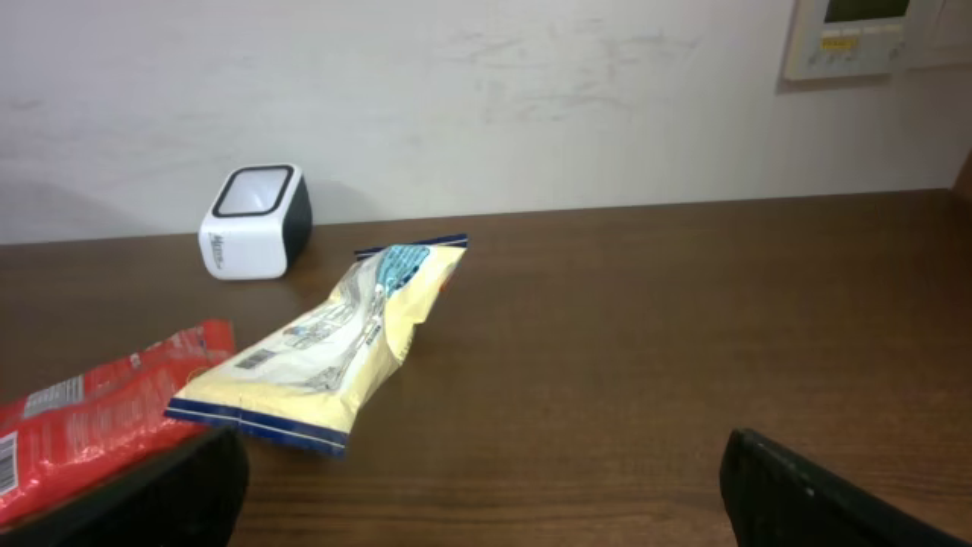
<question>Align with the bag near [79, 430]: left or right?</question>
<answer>Left, no doubt.</answer>
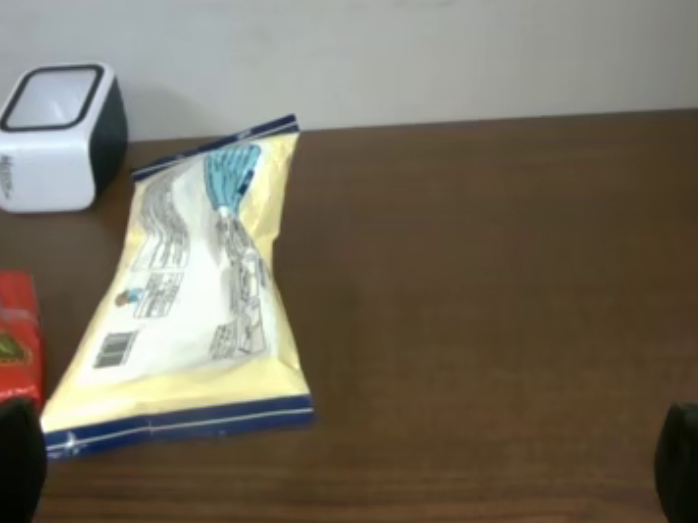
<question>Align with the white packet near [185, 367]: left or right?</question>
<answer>Left, no doubt.</answer>
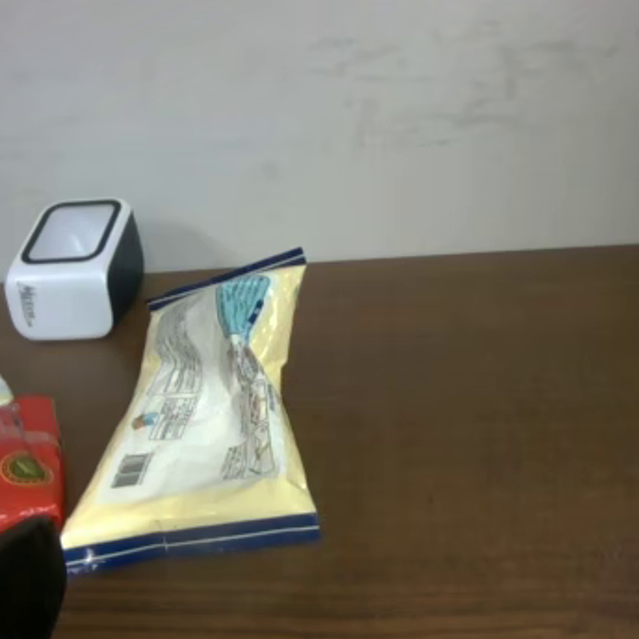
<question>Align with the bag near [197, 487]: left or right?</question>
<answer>Left, no doubt.</answer>
